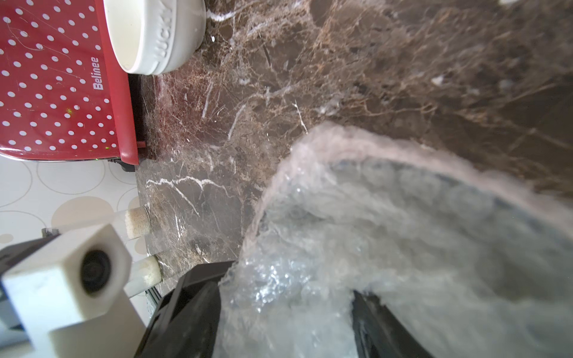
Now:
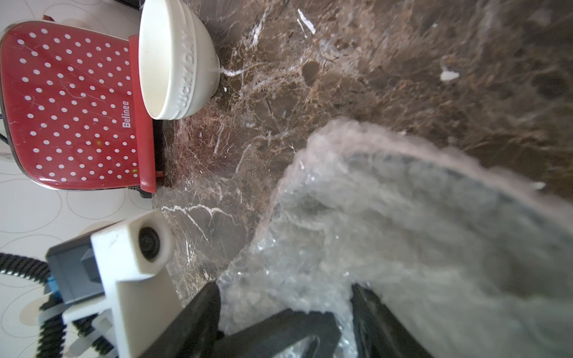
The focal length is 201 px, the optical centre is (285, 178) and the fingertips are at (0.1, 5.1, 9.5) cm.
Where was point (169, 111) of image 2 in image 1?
[144, 66]
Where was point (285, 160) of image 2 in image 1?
[286, 121]
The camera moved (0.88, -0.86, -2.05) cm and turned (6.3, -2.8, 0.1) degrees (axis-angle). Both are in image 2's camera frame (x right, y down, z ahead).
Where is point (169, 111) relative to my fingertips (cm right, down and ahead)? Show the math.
In image 1: (144, 66)
Lens distortion: small, but non-square pixels can throw off triangulation
Depth by eye ≈ 20.1 cm
Right of the camera ≈ -11.6 cm
Down from the camera ≈ -6.2 cm
From the fingertips = (right, down, depth) - fingertips = (-11.6, -6.2, 20.1) - (0.1, 5.1, 9.5) = (-11.7, -11.3, 10.6) cm
Would the fingertips close on that exact spot? no
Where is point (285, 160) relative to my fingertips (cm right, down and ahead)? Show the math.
In image 1: (286, 121)
Lens distortion: small, but non-square pixels can throw off triangulation
Depth by eye ≈ 17.7 cm
Right of the camera = (x - centre x) * depth / focal length = (285 - 285) * 17.7 / 201 = 0.0 cm
Down from the camera = (y - centre y) * depth / focal length = (160 - 178) * 17.7 / 201 = -1.6 cm
From the fingertips = (right, down, depth) - fingertips = (0.0, -1.6, 17.7) - (0.1, 5.1, 9.5) = (-0.1, -6.7, 8.2) cm
Would the fingertips close on that exact spot? no
